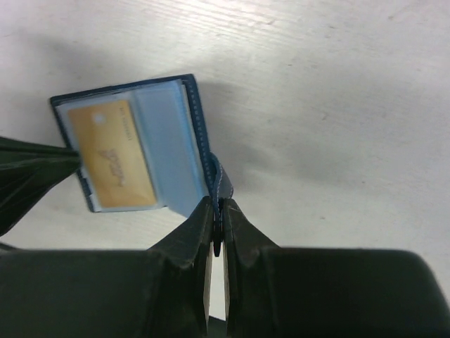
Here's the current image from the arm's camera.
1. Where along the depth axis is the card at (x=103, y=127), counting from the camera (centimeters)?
Somewhere near 20.8 cm.
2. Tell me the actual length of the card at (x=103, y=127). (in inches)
3.3 in end to end.
